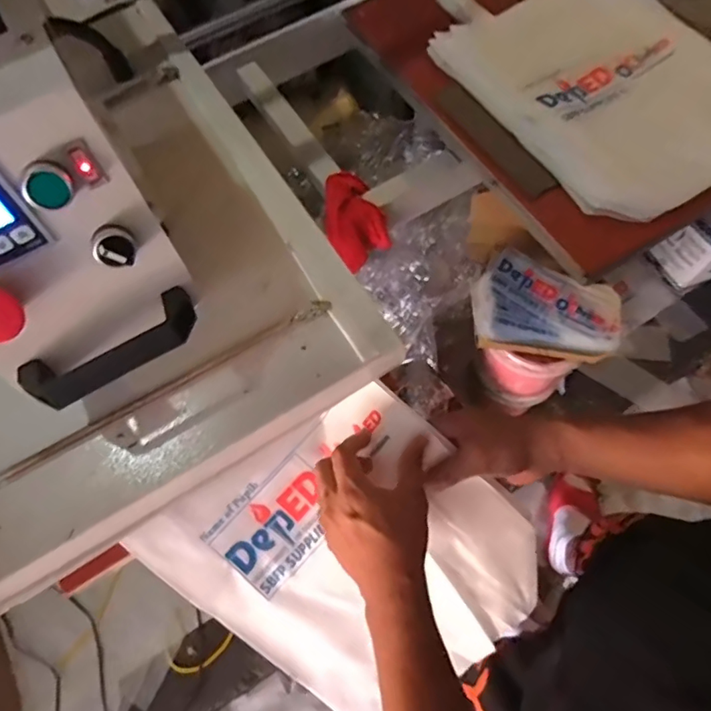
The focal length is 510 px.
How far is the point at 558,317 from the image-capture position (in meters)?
1.00

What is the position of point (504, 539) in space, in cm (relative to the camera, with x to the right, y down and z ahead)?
(14.2, 17.5, 48.9)

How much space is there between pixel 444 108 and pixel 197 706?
138.1cm

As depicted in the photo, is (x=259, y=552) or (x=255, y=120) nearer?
(x=259, y=552)

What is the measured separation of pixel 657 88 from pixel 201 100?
0.60 metres

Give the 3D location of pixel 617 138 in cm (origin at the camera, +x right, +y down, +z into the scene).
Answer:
(34.6, -28.7, 67.8)

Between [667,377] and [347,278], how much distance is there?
135.2cm

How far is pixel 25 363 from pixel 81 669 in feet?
3.86

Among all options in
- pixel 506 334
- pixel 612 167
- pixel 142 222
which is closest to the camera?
pixel 142 222

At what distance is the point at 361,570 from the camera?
428 millimetres

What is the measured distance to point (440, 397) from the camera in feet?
3.56

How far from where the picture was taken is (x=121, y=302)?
39.9 cm

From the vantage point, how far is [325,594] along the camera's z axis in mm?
525

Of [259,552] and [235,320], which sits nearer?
[235,320]

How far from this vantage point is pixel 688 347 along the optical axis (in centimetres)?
153.5

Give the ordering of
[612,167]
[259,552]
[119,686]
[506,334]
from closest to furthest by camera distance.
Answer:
[259,552]
[612,167]
[506,334]
[119,686]

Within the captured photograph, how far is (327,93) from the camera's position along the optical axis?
1.50 metres

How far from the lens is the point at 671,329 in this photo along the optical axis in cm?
150.5

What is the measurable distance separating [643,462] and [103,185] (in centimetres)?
45.1

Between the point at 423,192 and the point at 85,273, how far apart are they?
1.806 feet

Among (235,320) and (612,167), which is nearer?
(235,320)

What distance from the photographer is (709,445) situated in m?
0.38

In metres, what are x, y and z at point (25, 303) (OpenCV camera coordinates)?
(-0.232, -0.036, 0.361)
